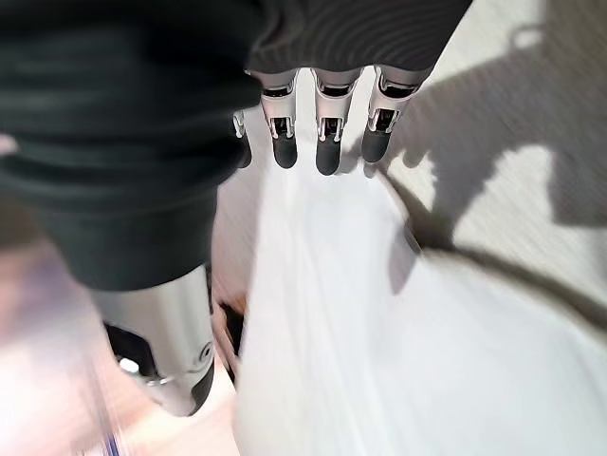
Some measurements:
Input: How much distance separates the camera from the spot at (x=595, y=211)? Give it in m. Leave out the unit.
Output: 0.109
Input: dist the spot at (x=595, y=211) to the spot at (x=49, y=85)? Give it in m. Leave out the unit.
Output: 0.160
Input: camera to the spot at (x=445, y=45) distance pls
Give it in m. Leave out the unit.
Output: 0.080
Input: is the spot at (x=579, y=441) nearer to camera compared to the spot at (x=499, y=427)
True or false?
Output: True.
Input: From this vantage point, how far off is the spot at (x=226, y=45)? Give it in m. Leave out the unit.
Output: 0.049
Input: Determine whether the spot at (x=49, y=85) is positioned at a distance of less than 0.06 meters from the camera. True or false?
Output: True.
